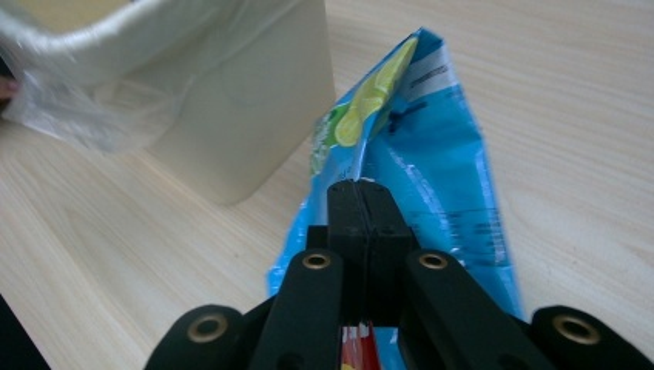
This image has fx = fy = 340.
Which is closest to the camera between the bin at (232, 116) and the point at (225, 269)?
The bin at (232, 116).
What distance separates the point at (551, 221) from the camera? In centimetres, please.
20.6 centimetres.
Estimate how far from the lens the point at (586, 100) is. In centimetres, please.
24.5 centimetres.
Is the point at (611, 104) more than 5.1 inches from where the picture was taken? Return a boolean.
True
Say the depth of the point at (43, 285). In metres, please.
0.242 metres.
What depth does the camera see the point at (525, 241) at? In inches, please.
8.0 inches.
